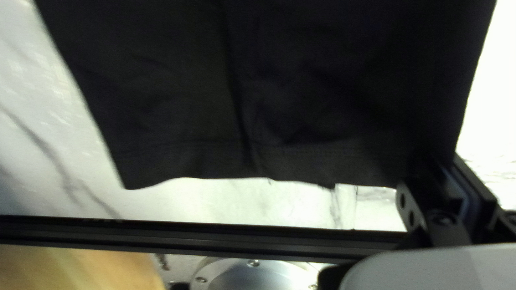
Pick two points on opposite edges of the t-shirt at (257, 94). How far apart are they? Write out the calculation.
True size: about 19.2 cm
Edges: (83, 94), (468, 94)
Apparent size = 468 - 83 = 385 px
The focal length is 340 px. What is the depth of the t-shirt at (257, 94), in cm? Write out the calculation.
Distance from the camera = focal length * true size / apparent size = 340 * 19.2 / 385 = 17.0 cm
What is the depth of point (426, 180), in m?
0.135
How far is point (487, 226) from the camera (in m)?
0.121
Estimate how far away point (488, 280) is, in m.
0.075
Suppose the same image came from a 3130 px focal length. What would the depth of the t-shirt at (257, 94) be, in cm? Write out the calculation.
Distance from the camera = focal length * true size / apparent size = 3130 * 19.2 / 385 = 156.1 cm
